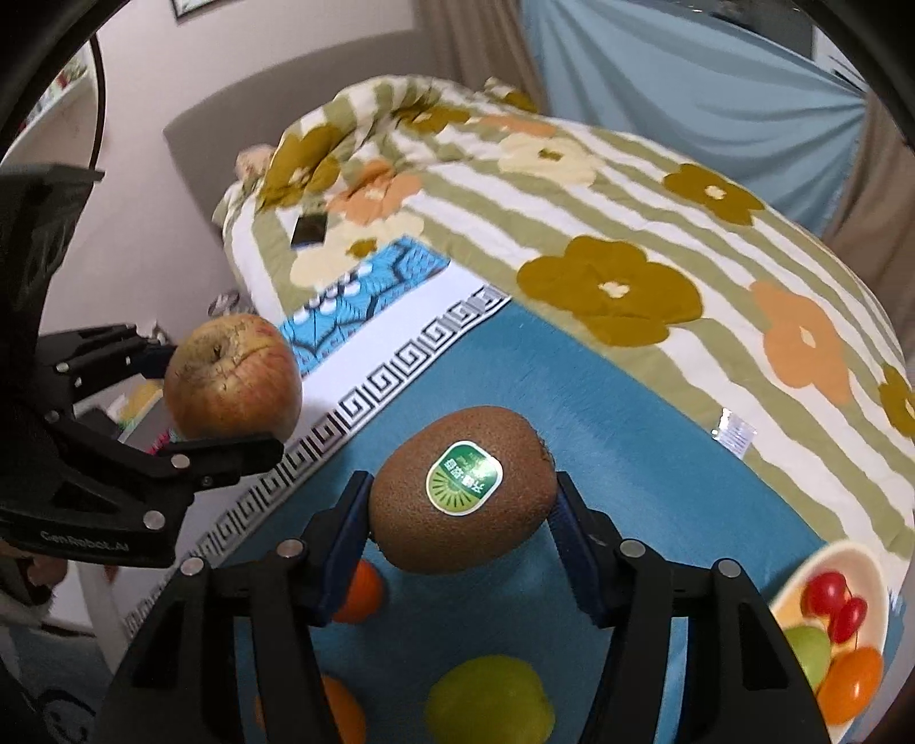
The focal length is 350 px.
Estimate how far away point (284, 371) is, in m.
0.135
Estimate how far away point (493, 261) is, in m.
0.566
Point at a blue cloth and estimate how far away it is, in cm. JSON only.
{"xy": [601, 458], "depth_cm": 18.7}
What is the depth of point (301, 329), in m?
0.260
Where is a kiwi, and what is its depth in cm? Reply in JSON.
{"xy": [462, 490], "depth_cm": 9.4}
